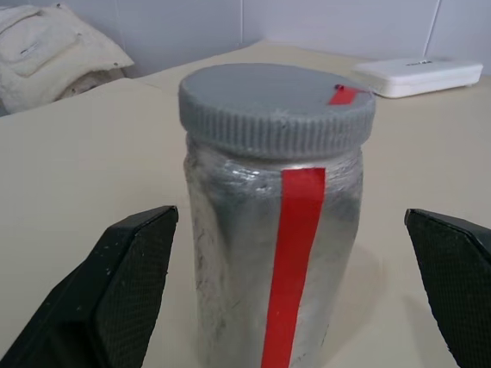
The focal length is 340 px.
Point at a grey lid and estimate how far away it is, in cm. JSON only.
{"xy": [257, 110], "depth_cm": 6.5}
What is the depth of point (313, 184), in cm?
7.1
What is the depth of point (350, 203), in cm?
8.0
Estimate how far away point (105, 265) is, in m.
0.07
